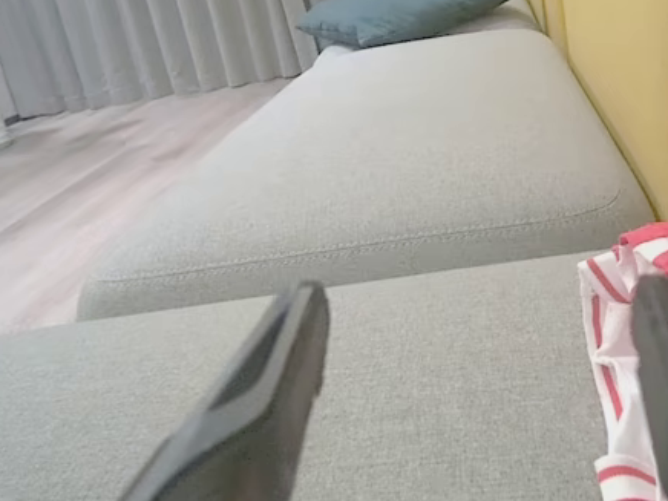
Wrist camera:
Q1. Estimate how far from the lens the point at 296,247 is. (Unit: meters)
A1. I'd estimate 0.702 m.

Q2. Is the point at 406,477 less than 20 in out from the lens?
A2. yes

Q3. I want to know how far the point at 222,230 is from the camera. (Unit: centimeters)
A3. Somewhere near 74.7 cm.

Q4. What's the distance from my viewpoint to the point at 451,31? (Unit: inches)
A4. Looks like 70.1 in.

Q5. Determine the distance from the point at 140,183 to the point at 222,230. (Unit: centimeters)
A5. It comes to 179.7 cm.

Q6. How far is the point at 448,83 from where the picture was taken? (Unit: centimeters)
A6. The point at 448,83 sits about 109.3 cm away.

